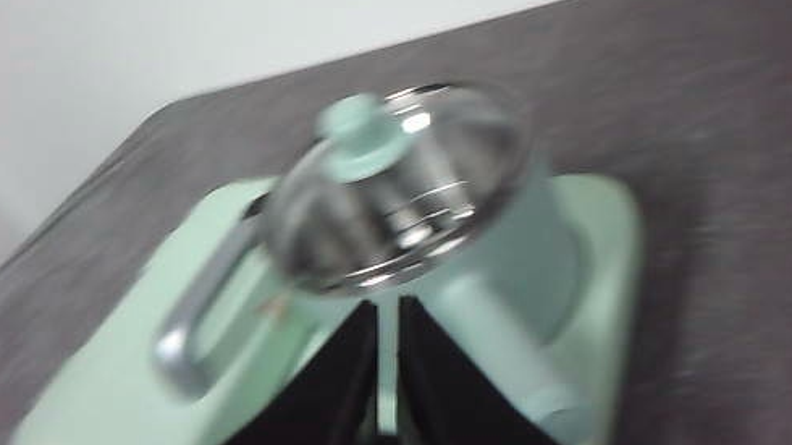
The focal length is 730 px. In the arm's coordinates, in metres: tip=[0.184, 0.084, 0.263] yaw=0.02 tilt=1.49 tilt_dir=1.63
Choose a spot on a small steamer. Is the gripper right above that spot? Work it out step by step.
Small steamer: pixel (414, 191)
Where the gripper would land: below the image
Gap right in the image ≈ -0.040 m
Gap up in the image ≈ 0.254 m
Image right, in the arm's axes = (cos(yaw), sin(yaw)) = (cos(0.02), sin(0.02)) = (1.000, 0.020)
Image up, in the arm's axes = (-sin(yaw), cos(yaw)) = (-0.020, 1.000)
Move = gap right * image right + gap up * image up = -0.040 * (1.000, 0.020) + 0.254 * (-0.020, 1.000) = (-0.045, 0.253) m
Target = tip + move = (0.184, 0.084) + (-0.045, 0.253) = (0.139, 0.337) m
Length of the move = sqrt((-0.045)^2 + 0.253^2) = 0.257 m
Lined up (within 0.02 m)? 0.257 >= 0.02, so no
